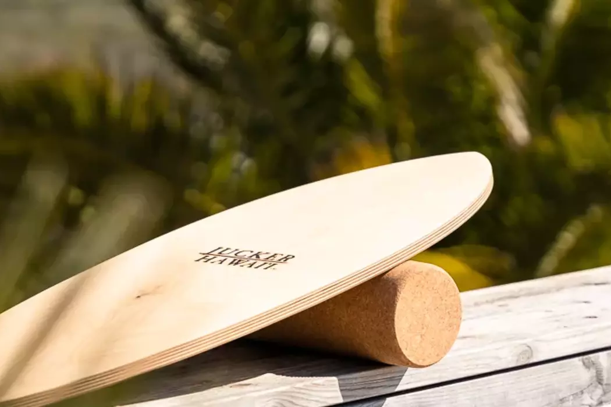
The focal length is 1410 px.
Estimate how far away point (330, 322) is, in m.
1.787
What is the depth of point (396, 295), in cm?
169.3
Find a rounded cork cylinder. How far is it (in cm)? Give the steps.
Location: (380, 320)
Edges: (251, 338), (460, 307)
Apparent size = √((460 - 251)² + (338 - 307)²) = 211 px
Real size ≈ 26.0 cm
Depth = focal length × real size / apparent size = 1410 × 26.0 / 211 = 173.7 cm
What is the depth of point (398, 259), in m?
1.687
